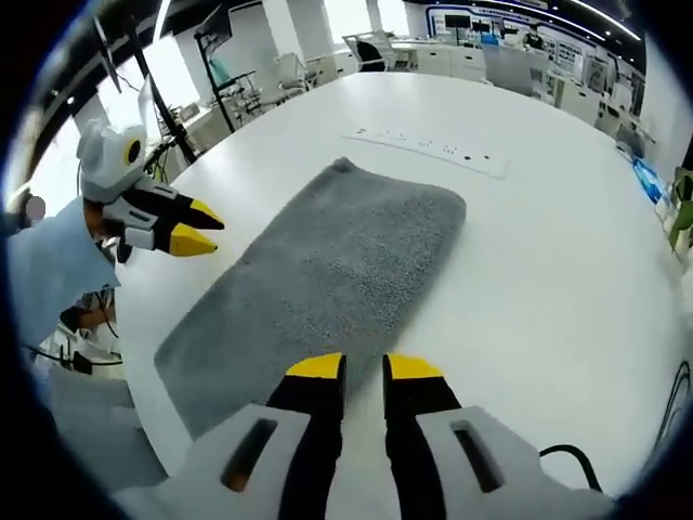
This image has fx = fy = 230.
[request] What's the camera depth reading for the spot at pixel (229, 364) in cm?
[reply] around 16.1cm
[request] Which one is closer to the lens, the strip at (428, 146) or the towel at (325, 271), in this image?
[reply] the towel
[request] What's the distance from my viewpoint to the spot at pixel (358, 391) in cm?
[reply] around 14.6cm
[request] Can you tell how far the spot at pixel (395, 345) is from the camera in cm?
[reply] around 16.3cm
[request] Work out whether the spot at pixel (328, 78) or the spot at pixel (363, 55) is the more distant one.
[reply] the spot at pixel (328, 78)
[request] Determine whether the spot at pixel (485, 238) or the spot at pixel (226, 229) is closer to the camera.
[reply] the spot at pixel (485, 238)
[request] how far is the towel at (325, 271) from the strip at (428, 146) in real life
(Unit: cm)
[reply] around 25.4cm
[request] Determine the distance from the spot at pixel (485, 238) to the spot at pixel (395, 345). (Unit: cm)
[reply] around 13.5cm
